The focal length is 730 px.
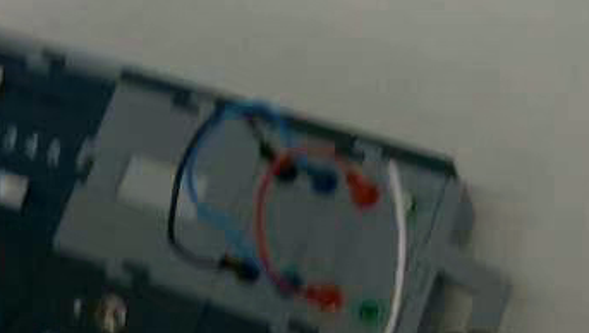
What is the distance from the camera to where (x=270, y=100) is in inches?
18.70

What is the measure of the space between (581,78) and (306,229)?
0.186 m

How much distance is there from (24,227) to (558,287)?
0.297 meters

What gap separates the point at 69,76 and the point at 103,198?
7.7cm

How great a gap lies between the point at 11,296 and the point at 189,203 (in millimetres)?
110

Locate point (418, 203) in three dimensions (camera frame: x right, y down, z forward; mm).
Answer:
(62, 19, 362)

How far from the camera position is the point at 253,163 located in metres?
0.399

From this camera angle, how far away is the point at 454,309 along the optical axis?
0.375 meters

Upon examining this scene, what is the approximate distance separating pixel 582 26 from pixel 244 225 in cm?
23.0

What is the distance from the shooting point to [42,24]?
1.784 feet

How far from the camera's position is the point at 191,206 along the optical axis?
404 mm

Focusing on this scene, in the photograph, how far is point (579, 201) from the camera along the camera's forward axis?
39.6cm

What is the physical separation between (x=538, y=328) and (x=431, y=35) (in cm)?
19.0

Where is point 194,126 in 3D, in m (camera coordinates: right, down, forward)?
(-0.051, -0.021, 0.416)

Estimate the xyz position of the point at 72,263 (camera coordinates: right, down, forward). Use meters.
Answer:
(-0.116, 0.053, 0.416)

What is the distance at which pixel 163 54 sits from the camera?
506 mm

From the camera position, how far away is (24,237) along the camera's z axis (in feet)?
1.408

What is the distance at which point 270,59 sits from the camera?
482 mm
